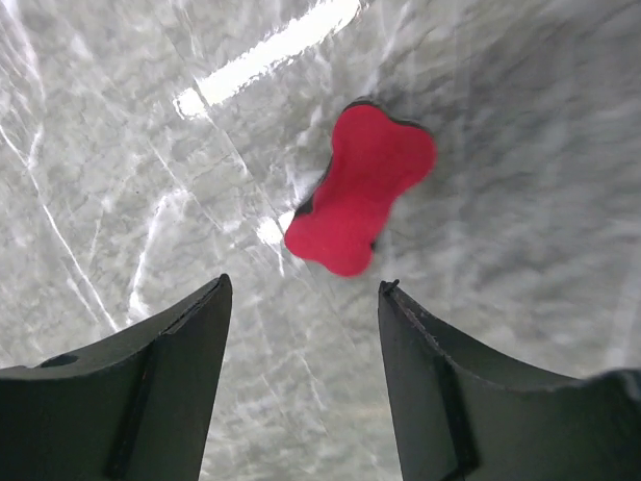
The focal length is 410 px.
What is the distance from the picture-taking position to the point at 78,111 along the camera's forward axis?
18.8cm

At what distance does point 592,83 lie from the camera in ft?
0.457

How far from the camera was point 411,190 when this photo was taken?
0.565 ft

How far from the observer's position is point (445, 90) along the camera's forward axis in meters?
0.150

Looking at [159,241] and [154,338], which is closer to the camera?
[154,338]

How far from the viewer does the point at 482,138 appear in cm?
15.6

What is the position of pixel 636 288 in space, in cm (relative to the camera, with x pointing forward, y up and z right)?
(17.2, -2.1, 13.5)

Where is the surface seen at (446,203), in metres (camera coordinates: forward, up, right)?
(0.172, 0.016, 0.053)

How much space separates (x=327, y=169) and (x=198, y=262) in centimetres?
9.1

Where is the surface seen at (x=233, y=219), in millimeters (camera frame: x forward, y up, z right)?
(199, 10, -42)

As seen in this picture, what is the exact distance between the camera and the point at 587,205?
160mm

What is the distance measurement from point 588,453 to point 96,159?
0.219 meters

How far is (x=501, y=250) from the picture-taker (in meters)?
0.177

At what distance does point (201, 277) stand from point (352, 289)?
0.083m

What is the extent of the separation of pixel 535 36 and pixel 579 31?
13mm

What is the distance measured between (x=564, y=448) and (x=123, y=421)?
0.066 m

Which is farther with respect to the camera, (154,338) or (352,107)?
(352,107)

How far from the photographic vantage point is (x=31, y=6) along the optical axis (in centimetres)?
16.8

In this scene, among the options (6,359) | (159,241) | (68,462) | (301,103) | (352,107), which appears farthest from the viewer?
(6,359)

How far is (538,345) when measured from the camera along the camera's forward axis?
7.77 inches

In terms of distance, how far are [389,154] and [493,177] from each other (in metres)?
0.047

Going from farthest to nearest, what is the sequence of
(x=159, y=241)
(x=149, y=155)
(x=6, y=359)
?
(x=6, y=359)
(x=159, y=241)
(x=149, y=155)
